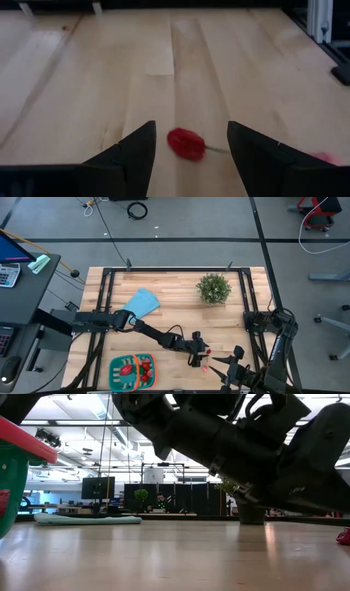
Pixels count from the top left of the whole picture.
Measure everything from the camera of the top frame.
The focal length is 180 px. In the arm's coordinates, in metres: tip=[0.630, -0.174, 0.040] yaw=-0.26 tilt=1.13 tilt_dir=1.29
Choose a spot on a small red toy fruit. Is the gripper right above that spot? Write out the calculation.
Small red toy fruit: at (185, 144)
Going straight down, the gripper lands at: (187, 156)
Gap right in the image ≈ -0.001 m
Gap up in the image ≈ 0.009 m
Image right, in the arm's axes = (cos(yaw), sin(yaw)) = (cos(-0.26), sin(-0.26)) = (0.966, -0.257)
Image up, in the arm's axes = (-sin(yaw), cos(yaw)) = (0.257, 0.966)
Move = gap right × image right + gap up × image up = -0.001 × (0.966, -0.257) + 0.009 × (0.257, 0.966) = (0.001, 0.009) m
Target = tip + move = (0.630, -0.174) + (0.001, 0.009) = (0.631, -0.165) m
Length of the move = √(0.001² + 0.009²) = 0.009 m
Lined up (within 0.02 m)? 0.009 < 0.02, so yes
